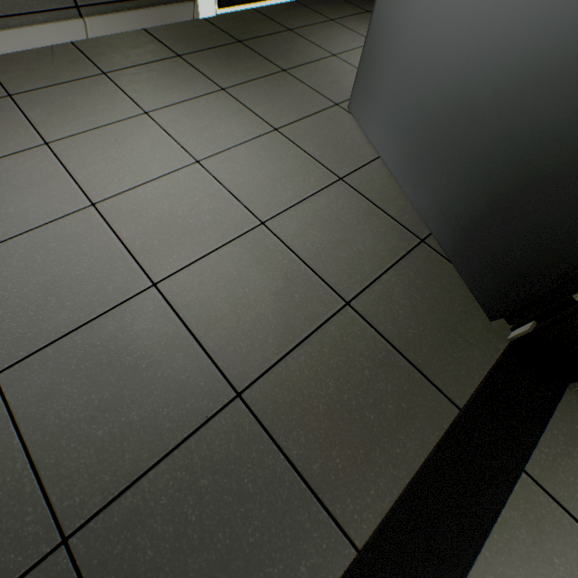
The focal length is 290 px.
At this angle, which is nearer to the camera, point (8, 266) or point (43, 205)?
point (8, 266)

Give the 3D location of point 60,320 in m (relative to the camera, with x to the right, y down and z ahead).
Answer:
(-0.74, 0.10, 0.94)

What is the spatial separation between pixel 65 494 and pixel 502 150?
5.11ft

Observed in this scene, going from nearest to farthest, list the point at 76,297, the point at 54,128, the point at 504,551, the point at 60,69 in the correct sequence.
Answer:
the point at 504,551, the point at 76,297, the point at 54,128, the point at 60,69

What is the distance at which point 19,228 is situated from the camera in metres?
1.11

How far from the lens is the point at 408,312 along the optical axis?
3.56ft

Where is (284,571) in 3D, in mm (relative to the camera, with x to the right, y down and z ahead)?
(-12, 670, 687)

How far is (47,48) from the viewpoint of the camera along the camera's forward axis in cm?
183

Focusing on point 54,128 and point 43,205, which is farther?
point 54,128

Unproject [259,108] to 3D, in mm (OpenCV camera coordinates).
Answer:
(-173, -1062, 1703)

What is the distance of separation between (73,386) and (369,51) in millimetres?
1891

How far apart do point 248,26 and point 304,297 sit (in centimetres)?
248

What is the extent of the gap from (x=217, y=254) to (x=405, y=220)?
33.9 inches

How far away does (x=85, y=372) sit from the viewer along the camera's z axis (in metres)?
0.87

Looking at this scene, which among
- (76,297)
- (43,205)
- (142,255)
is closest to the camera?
(76,297)

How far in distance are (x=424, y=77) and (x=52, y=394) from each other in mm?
1694

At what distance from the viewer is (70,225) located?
114 centimetres

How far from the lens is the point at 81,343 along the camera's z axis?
912 mm

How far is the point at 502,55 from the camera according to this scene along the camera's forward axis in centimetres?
85

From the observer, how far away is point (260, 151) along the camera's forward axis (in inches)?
59.0

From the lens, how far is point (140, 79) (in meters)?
1.74

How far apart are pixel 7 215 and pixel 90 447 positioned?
0.99 meters

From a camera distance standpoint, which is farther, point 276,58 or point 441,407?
point 276,58
